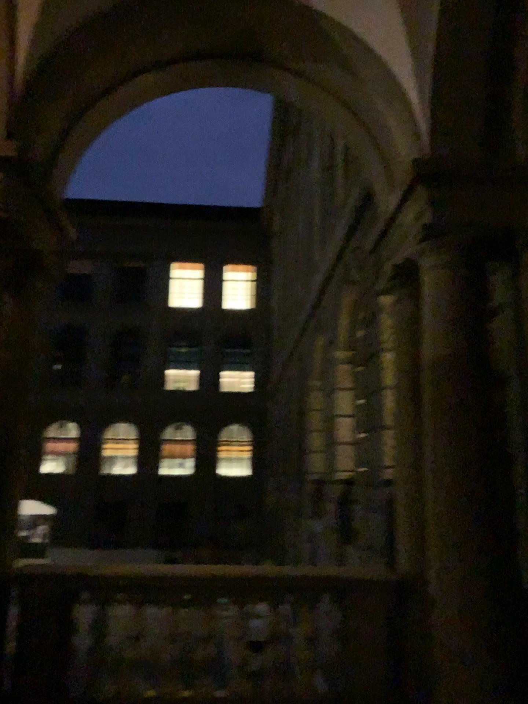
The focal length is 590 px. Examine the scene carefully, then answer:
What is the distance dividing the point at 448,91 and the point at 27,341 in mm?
3323

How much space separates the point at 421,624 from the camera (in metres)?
3.74

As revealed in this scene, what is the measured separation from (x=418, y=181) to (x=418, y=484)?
196cm

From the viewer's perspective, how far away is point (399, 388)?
422 centimetres

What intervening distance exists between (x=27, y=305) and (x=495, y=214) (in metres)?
3.25

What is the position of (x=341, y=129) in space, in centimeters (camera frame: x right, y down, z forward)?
(65, -178, 488)

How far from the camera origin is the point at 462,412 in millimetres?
3430

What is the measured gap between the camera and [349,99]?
14.7ft

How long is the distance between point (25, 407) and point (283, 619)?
2294mm

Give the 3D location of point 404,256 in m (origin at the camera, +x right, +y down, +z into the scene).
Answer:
(0.95, -0.59, 3.94)

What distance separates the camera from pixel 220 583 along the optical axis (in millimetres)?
3809

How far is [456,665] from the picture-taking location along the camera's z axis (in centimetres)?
310

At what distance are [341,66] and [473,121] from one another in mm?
1063

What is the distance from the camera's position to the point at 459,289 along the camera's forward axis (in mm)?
3652

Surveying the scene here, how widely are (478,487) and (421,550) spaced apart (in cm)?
71

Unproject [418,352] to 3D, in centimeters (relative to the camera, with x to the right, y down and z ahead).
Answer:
(96, 5, 363)

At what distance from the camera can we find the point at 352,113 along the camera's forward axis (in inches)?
181

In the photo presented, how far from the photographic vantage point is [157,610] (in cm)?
382
